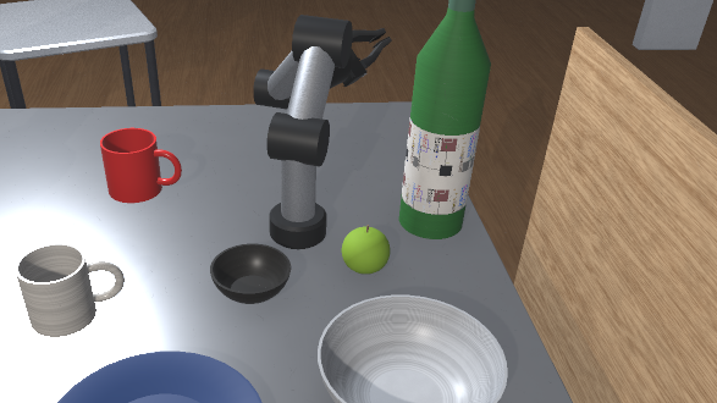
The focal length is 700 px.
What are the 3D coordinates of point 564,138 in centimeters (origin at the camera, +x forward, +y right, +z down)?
(134.1, 38.5, -11.7)

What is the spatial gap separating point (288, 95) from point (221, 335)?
0.441 meters

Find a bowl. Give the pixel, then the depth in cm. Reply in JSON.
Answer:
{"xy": [251, 272], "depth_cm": 84.8}

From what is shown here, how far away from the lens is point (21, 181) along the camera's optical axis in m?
1.004

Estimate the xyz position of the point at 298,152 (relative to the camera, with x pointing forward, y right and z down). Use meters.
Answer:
(0.831, -0.072, -0.059)

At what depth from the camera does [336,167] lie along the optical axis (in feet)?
3.567

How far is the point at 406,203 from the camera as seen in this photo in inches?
36.95

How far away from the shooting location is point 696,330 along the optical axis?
95.5cm

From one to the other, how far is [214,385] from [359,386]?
0.482 ft

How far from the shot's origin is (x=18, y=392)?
2.214ft

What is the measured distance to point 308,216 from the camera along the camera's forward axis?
0.897m

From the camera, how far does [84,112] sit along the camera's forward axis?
119.9 cm

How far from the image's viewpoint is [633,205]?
1108 millimetres
